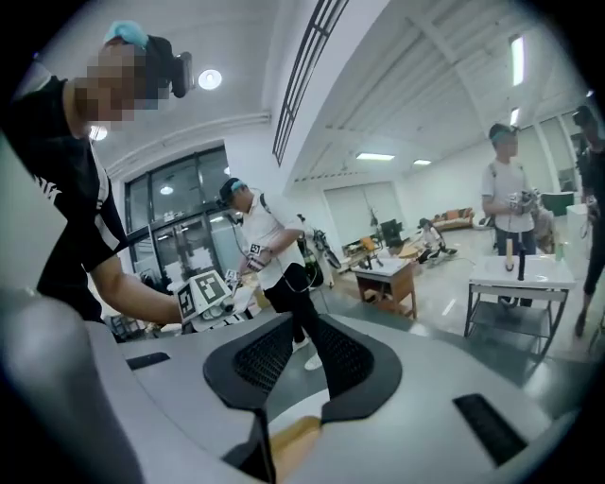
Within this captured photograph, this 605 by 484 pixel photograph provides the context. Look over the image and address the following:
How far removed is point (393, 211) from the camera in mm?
4791

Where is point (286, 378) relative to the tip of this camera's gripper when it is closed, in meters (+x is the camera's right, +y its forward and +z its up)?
(-0.126, 0.819, -1.040)

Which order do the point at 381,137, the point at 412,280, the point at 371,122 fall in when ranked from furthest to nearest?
the point at 381,137
the point at 371,122
the point at 412,280

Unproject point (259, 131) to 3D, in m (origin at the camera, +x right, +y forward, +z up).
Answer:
(-1.253, 3.382, 3.301)

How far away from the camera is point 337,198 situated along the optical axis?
4.22 meters

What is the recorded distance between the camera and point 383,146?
8.852 feet

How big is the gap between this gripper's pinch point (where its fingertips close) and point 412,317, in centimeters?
194.7

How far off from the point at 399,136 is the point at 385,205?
2.69m

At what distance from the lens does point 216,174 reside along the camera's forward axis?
3.38 m

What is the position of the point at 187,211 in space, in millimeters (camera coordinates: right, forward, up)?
(-3036, 3113, 923)

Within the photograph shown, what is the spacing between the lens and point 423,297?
162.9 centimetres

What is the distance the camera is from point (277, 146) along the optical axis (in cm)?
314.6

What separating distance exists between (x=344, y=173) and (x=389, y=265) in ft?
11.79

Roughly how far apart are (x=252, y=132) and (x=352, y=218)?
3.95m

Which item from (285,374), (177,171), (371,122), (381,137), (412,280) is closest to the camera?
(285,374)

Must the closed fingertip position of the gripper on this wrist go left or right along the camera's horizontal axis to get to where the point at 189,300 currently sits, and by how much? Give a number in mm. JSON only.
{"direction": "left", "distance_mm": 190}

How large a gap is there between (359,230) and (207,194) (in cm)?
460.7

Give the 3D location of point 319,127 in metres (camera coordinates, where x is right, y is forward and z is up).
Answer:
(0.206, 1.517, 1.530)

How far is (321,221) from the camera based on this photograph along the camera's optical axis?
12.923 feet

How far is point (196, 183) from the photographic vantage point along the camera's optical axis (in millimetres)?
3218

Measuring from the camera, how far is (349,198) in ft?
14.20

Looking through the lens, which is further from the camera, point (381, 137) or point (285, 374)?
point (381, 137)

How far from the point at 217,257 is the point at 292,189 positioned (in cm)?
266.4

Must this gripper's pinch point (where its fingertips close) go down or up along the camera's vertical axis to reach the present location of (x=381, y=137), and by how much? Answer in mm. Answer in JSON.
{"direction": "up", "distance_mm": 2323}

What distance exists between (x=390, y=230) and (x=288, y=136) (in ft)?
13.50

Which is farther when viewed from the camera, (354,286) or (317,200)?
(317,200)

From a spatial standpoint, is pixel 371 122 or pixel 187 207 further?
pixel 187 207
